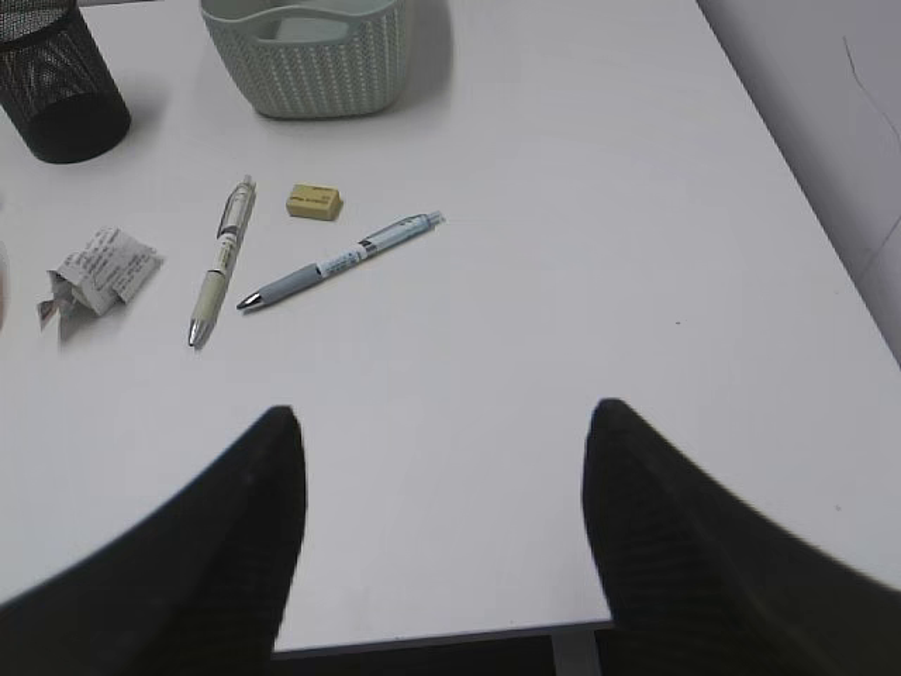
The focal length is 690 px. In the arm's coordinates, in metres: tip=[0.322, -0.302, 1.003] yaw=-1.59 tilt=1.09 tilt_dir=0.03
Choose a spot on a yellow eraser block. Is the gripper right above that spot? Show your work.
Yellow eraser block: at (311, 200)
Where the gripper would land: below the image
Gap right in the image ≈ -0.103 m
Gap up in the image ≈ 0.291 m
Image right, in the arm's axes = (cos(yaw), sin(yaw)) = (cos(-1.59), sin(-1.59)) = (-0.019, -1.000)
Image up, in the arm's axes = (-sin(yaw), cos(yaw)) = (1.000, -0.019)
Move = gap right × image right + gap up × image up = -0.103 × (-0.019, -1.000) + 0.291 × (1.000, -0.019) = (0.293, 0.097) m
New position = tip + move = (0.322, -0.302) + (0.293, 0.097) = (0.615, -0.205) m
Length of the move = √(0.293² + 0.097²) = 0.309 m
Lined up (within 0.02 m)? 0.309 ≥ 0.02, so no
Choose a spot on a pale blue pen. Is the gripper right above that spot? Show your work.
Pale blue pen: at (401, 231)
Where the gripper would land: below the image
Gap right in the image ≈ -0.042 m
Gap up in the image ≈ 0.262 m
Image right, in the arm's axes = (cos(yaw), sin(yaw)) = (cos(-1.59), sin(-1.59)) = (-0.019, -1.000)
Image up, in the arm's axes = (-sin(yaw), cos(yaw)) = (1.000, -0.019)
Move = gap right × image right + gap up × image up = -0.042 × (-0.019, -1.000) + 0.262 × (1.000, -0.019) = (0.263, 0.037) m
New position = tip + move = (0.322, -0.302) + (0.263, 0.037) = (0.585, -0.265) m
Length of the move = √(0.263² + 0.037²) = 0.266 m
Lined up (within 0.02 m)? 0.266 ≥ 0.02, so no
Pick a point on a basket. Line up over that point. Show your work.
Basket: at (311, 59)
Where the gripper would land: below the image
Gap right in the image ≈ -0.101 m
Gap up in the image ≈ 0.381 m
Image right, in the arm's axes = (cos(yaw), sin(yaw)) = (cos(-1.59), sin(-1.59)) = (-0.019, -1.000)
Image up, in the arm's axes = (-sin(yaw), cos(yaw)) = (1.000, -0.019)
Move = gap right × image right + gap up × image up = -0.101 × (-0.019, -1.000) + 0.381 × (1.000, -0.019) = (0.383, 0.094) m
New position = tip + move = (0.322, -0.302) + (0.383, 0.094) = (0.705, -0.208) m
Length of the move = √(0.383² + 0.094²) = 0.394 m
Lined up before moving (within 0.02 m)? 0.394 ≥ 0.02, so no
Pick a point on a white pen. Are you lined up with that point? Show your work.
White pen: at (230, 235)
Where the gripper would land: below the image
Gap right in the image ≈ -0.154 m
Gap up in the image ≈ 0.264 m
Image right, in the arm's axes = (cos(yaw), sin(yaw)) = (cos(-1.59), sin(-1.59)) = (-0.019, -1.000)
Image up, in the arm's axes = (-sin(yaw), cos(yaw)) = (1.000, -0.019)
Move = gap right × image right + gap up × image up = -0.154 × (-0.019, -1.000) + 0.264 × (1.000, -0.019) = (0.267, 0.149) m
New position = tip + move = (0.322, -0.302) + (0.267, 0.149) = (0.589, -0.153) m
Length of the move = √(0.267² + 0.149²) = 0.306 m
Lined up (within 0.02 m)? 0.306 ≥ 0.02, so no
